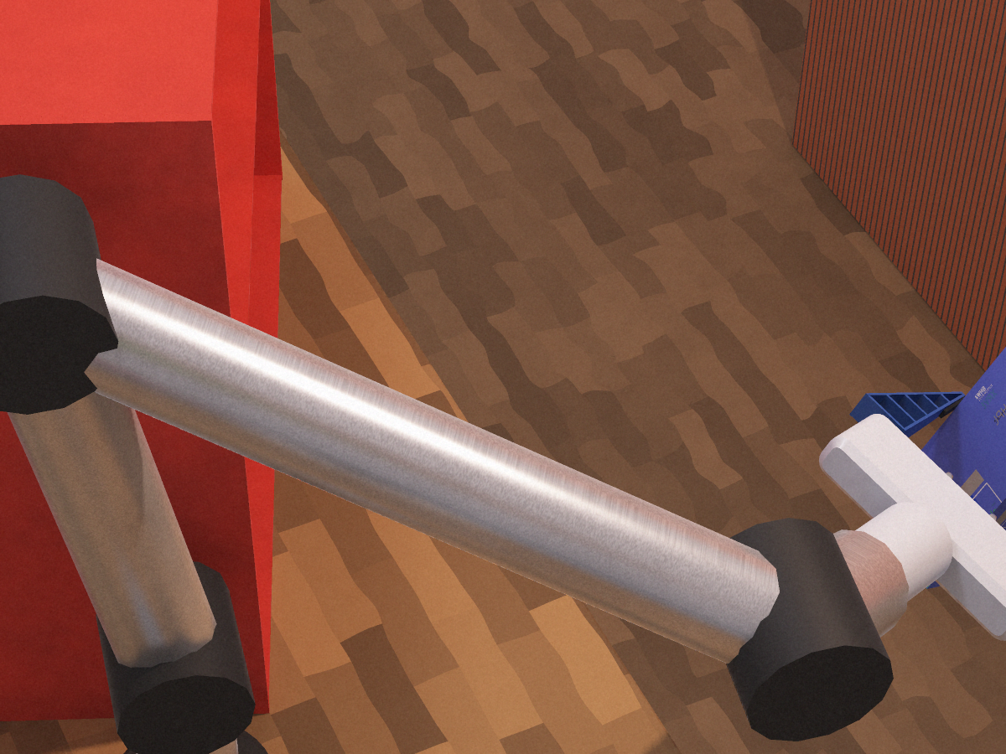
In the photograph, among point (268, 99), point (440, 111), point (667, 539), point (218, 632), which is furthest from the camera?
point (440, 111)

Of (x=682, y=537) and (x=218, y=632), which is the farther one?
(x=218, y=632)

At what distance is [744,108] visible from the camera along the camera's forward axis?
10.883 feet

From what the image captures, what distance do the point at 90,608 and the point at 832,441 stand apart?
45.8 cm

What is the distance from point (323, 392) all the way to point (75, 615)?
1.254 ft

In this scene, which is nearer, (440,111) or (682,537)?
(682,537)

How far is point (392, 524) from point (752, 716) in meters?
0.50

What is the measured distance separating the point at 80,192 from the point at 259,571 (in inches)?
18.33

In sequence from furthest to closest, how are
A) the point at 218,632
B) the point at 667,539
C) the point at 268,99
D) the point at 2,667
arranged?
the point at 268,99
the point at 2,667
the point at 218,632
the point at 667,539

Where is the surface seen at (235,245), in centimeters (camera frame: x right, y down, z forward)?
(-16.4, -8.1, 150.6)

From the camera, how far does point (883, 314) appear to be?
10.016 feet

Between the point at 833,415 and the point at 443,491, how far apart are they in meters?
1.79

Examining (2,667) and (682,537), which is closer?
(682,537)

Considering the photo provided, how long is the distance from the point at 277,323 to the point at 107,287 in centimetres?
64.9

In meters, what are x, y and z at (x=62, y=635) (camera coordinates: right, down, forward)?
(-0.269, 0.158, 1.505)

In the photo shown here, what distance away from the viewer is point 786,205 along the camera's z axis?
3187 mm

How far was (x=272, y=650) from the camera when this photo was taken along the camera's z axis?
1.61 meters

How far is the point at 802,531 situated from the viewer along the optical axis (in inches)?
49.65

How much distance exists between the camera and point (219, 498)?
1.42 meters

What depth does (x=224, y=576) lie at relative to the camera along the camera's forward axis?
4.825 ft

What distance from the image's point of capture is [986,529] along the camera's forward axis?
1.38 m

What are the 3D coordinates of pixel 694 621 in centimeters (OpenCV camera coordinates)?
(9.5, 12.2, 122.6)

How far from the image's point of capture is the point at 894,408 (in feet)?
4.72
